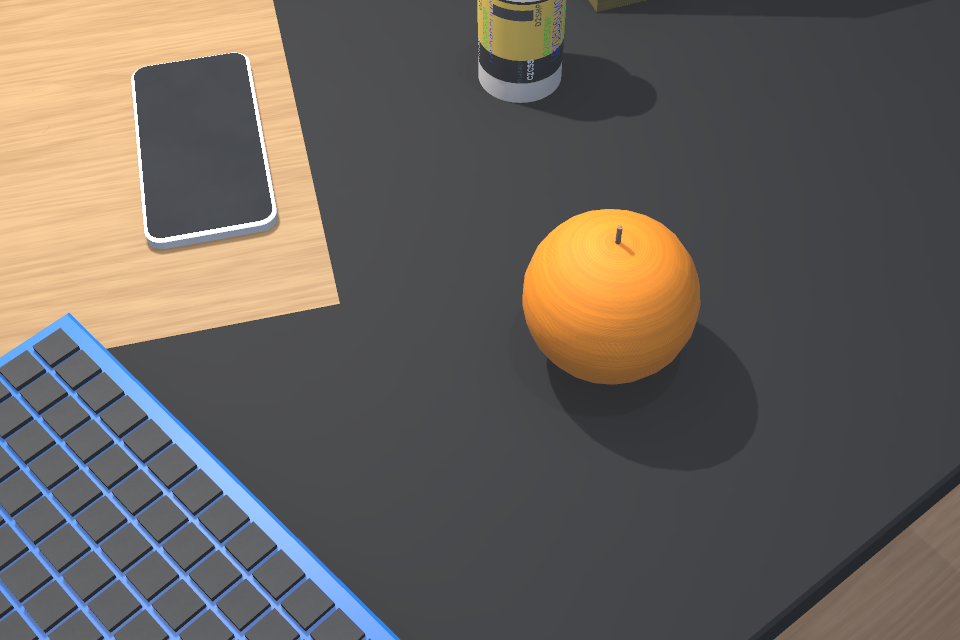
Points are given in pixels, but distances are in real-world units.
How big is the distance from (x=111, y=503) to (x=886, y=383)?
1.216ft

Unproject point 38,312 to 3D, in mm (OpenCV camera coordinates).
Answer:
(-228, -4, 600)

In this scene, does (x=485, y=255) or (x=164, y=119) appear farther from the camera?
(x=164, y=119)

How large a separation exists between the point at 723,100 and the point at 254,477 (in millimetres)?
361

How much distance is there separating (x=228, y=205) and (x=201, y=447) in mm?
158

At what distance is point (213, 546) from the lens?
1.639 feet

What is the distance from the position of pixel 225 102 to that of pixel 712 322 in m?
0.313

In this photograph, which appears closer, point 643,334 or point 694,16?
point 643,334

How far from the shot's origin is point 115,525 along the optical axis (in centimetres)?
50.5

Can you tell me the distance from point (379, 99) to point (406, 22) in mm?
74

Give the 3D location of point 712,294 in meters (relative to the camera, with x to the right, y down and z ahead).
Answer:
(0.121, -0.013, 0.605)

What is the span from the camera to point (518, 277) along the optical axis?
2.010ft

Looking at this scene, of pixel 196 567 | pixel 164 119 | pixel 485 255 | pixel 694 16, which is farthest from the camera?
pixel 694 16

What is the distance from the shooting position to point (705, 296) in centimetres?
60.4

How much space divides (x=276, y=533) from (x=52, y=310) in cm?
19.0

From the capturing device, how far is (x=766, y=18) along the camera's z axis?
74.4 centimetres

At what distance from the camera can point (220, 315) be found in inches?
23.54

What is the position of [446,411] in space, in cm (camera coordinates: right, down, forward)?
(-1.6, 4.4, 56.1)

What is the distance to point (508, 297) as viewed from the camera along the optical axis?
0.604 meters

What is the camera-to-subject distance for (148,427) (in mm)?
536

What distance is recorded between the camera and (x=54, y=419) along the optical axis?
1.769 feet

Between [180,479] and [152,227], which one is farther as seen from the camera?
[152,227]

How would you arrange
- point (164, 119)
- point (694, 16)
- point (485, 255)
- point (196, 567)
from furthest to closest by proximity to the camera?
point (694, 16) > point (164, 119) > point (485, 255) > point (196, 567)
